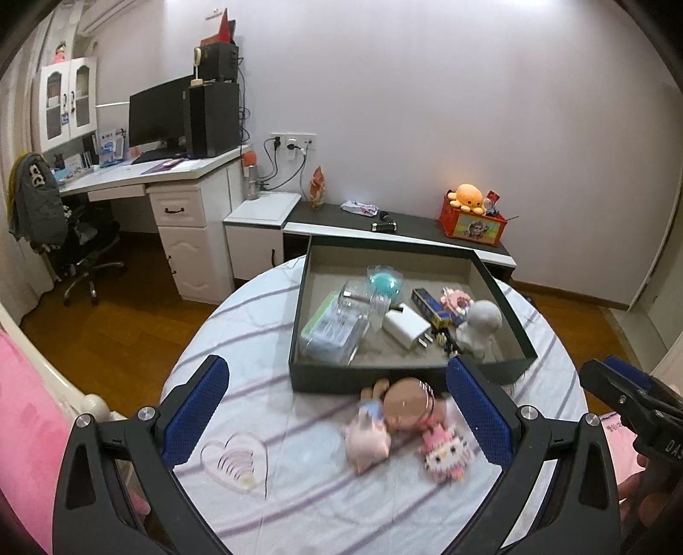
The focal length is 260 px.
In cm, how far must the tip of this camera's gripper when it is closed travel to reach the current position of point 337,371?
10.2

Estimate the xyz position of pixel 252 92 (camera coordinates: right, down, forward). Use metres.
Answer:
(-0.441, -1.000, 1.080)

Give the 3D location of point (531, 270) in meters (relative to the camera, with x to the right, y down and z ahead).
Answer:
(1.412, -0.077, 1.511)

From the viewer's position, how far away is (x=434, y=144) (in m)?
1.17

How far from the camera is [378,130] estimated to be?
1170 mm

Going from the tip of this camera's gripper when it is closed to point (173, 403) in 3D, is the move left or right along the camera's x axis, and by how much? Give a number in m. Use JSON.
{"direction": "left", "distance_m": 0.054}

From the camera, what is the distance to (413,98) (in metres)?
1.03

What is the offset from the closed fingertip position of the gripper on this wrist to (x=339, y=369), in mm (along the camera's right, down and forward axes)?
(4, 42, 89)

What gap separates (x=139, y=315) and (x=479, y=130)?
2098mm

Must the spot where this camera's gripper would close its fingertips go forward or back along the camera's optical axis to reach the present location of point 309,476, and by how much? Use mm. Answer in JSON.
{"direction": "forward", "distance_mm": 51}

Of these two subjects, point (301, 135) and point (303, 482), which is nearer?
point (303, 482)

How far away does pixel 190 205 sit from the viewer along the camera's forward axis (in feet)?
3.10

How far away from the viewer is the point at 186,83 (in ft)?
2.99

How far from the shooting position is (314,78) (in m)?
1.03

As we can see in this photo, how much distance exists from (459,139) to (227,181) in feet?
3.93

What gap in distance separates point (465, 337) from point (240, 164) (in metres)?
1.30

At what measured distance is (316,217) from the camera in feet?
4.17

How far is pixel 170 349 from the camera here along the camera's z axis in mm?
1036

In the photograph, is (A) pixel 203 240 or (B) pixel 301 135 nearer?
(A) pixel 203 240

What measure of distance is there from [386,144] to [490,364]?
1.26 metres

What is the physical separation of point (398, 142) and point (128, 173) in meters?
1.41

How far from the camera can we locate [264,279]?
39.0 cm

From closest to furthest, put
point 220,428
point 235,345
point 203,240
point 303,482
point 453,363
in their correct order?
point 453,363
point 303,482
point 220,428
point 235,345
point 203,240

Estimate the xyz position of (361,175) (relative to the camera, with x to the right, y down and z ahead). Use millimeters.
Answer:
(142, -566, 1330)

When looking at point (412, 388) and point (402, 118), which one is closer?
point (412, 388)

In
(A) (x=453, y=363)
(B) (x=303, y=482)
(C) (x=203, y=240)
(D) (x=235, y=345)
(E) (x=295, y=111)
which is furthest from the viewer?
(E) (x=295, y=111)

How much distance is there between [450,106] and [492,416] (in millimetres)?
1438
